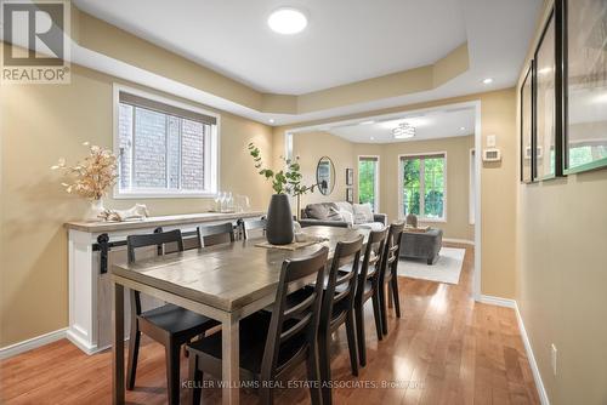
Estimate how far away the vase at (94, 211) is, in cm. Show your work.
Edge pixels: (96, 199), (96, 221)
Real size ≈ 17.8 cm
Size in the image = 221 - 199 = 22 px
Focal length ≈ 290 px
Distance = focal length · real size / size in the image = 290 · 17.8 / 22 = 234.6 cm
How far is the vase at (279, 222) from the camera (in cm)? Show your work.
Edge pixels: (279, 193), (279, 245)
Real size ≈ 38.3 cm
Size in the image = 245 - 193 = 52 px
Distance = focal length · real size / size in the image = 290 · 38.3 / 52 = 213.6 cm
